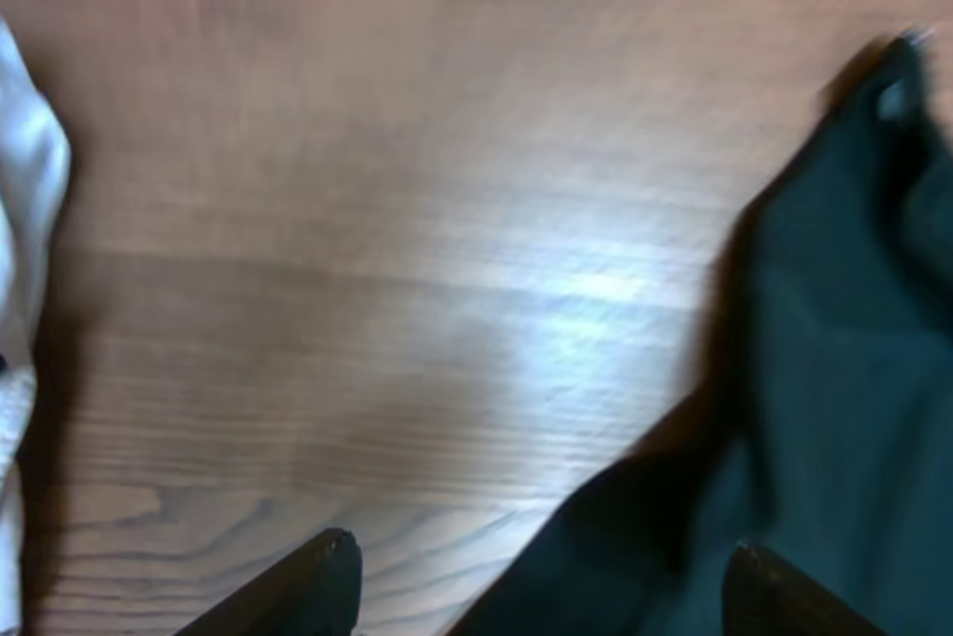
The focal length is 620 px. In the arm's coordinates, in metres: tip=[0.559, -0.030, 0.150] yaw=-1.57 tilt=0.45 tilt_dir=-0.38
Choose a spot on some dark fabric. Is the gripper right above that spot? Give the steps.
Dark fabric: pixel (917, 447)
Where the gripper would land: (476, 411)
Error right in the picture ≈ 0.203 m
Error up in the picture ≈ -0.020 m
Picture right, in the arm's axes = (cos(yaw), sin(yaw)) = (cos(-1.57), sin(-1.57)) = (0.001, -1.000)
Picture up, in the arm's axes = (-sin(yaw), cos(yaw)) = (1.000, 0.001)
Move = error right · picture right + error up · picture up = 0.203 · (0.001, -1.000) + (-0.020) · (1.000, 0.001) = (-0.020, -0.203) m
Goal = tip + move = (0.559, -0.030) + (-0.020, -0.203) = (0.539, -0.233) m
Length of the move = √((-0.020)² + (-0.203)²) = 0.204 m
Lined up (within 0.02 m)? 0.204 ≥ 0.02, so no
